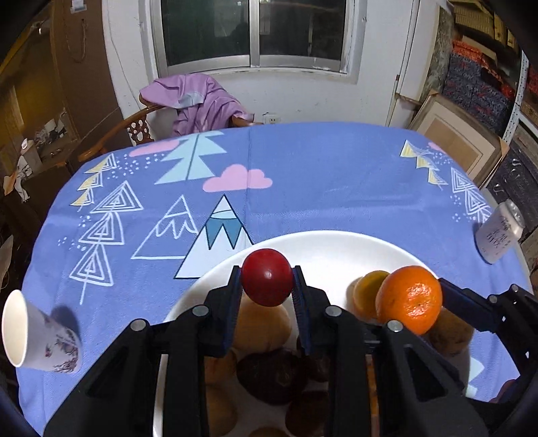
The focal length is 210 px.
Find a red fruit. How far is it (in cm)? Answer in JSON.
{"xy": [267, 277], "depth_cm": 10.3}
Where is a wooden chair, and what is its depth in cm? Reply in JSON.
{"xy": [134, 126], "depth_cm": 72.5}
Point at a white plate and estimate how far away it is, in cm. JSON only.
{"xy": [322, 245], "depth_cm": 16.5}
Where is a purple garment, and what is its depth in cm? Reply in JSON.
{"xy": [198, 100], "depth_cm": 67.4}
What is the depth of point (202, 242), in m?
0.203
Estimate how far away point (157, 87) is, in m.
0.646
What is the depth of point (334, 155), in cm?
29.4
